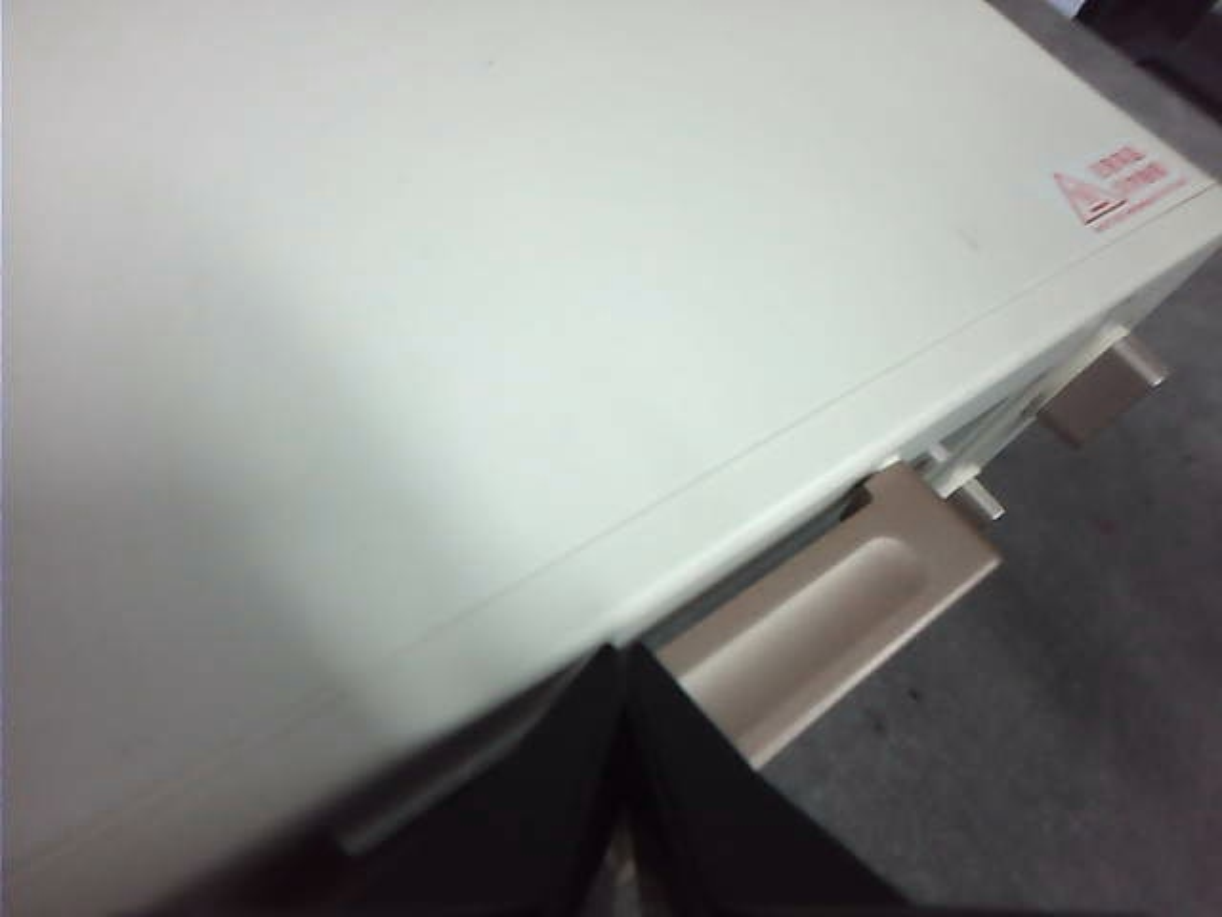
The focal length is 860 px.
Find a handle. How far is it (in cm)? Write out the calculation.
Location: (783, 650)
Edges: (790, 560), (878, 664)
Size in the image = sqrt((878 - 790)**2 + (664 - 560)**2) = 136 px
Real size ~ 2.2 cm
Distance = focal length * real size / size in the image = 860 * 2.2 / 136 = 13.9 cm
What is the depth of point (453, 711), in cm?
11.2
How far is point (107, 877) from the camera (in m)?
0.095
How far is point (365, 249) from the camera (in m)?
0.149
